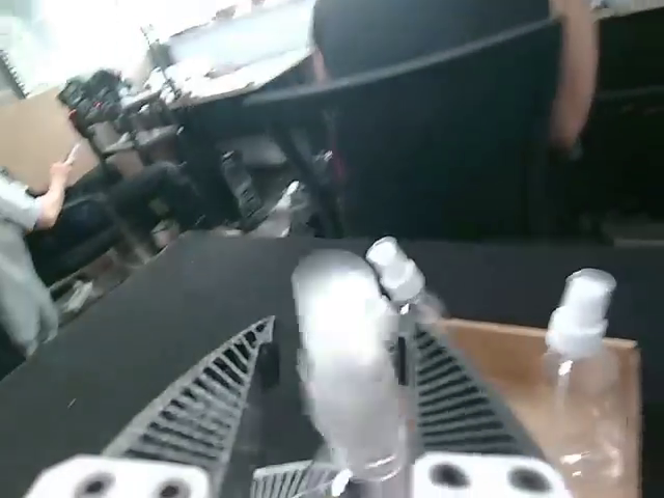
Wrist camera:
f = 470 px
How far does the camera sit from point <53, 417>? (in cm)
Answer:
50.2
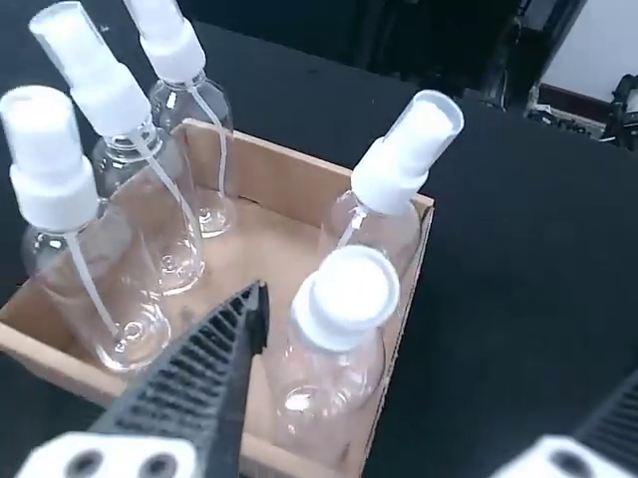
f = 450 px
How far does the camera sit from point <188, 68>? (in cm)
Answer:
19.9
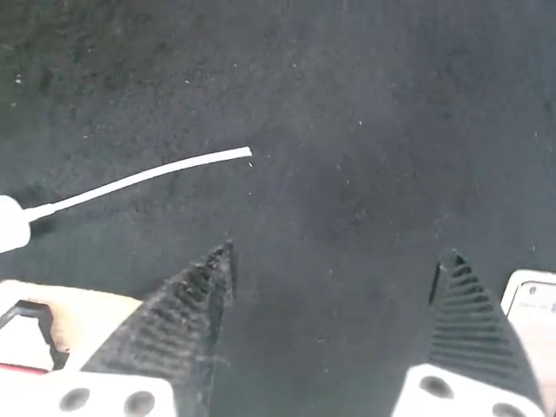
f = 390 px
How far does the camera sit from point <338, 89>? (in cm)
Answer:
19.8
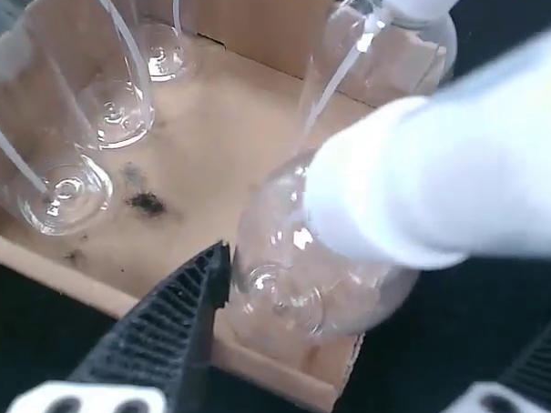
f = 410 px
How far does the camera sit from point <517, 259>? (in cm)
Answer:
18.5
